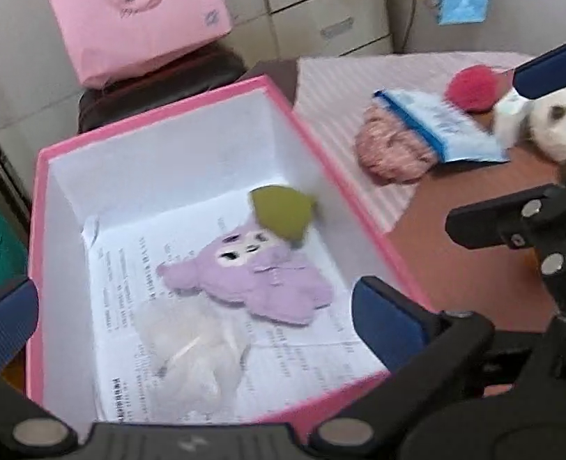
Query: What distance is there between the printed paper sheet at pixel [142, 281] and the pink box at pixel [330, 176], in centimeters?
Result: ~19.2 cm
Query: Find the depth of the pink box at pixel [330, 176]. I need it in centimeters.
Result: ~34.1 cm
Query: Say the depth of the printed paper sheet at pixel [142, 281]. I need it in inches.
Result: ~17.0 in
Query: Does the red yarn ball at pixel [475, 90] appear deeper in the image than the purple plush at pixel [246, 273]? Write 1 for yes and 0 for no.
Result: 1
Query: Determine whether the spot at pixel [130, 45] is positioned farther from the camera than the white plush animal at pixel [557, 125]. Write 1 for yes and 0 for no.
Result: 1
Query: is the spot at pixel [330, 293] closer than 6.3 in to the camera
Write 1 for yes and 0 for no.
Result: 0
